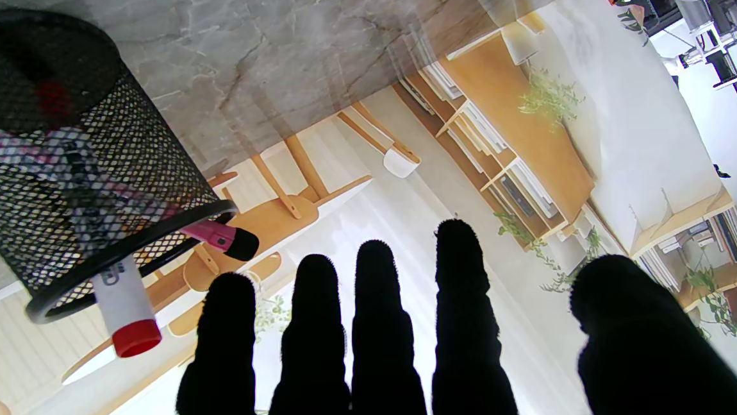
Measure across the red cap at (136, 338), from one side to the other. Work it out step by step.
True span ≈ 1.0 cm
Opposite edges: (129, 324), (143, 351)
Span in the image = √((143 − 129)² + (351 − 324)²) = 30 px
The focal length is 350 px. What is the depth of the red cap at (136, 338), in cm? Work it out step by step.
Distance = focal length × true span ÷ span in the image = 350 × 1.0 ÷ 30 = 11.7 cm
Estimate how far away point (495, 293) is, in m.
0.497
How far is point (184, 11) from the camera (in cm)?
17.3
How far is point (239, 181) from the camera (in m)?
0.455
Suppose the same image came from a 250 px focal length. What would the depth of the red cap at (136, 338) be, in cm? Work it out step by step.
Distance = focal length × true span ÷ span in the image = 250 × 1.0 ÷ 30 = 8.3 cm
